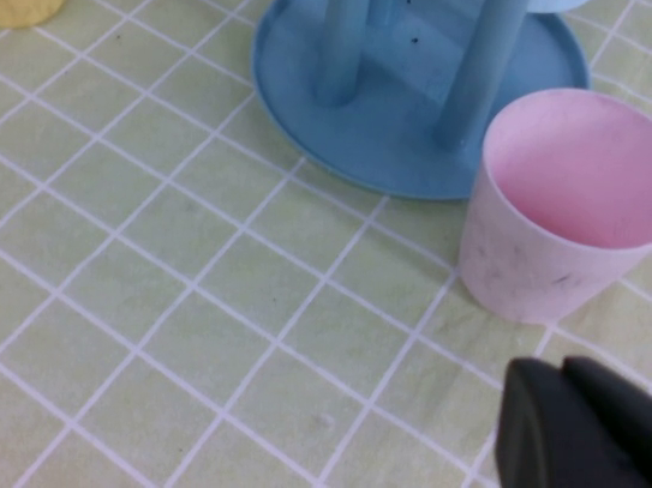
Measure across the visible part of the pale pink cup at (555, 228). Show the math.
Physical size ≈ 10.0 cm
Opposite edges: (555, 90), (555, 320)
Size in pixels = 320 - 90 = 230 px
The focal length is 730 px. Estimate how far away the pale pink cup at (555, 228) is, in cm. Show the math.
Depth = focal length * physical size / size in pixels = 730 * 10.0 / 230 = 31.7 cm
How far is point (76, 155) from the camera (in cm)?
38.0
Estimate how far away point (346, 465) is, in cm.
29.9
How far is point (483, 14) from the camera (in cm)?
32.2
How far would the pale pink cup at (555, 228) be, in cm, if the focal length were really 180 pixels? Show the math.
Depth = focal length * physical size / size in pixels = 180 * 10.0 / 230 = 7.8 cm
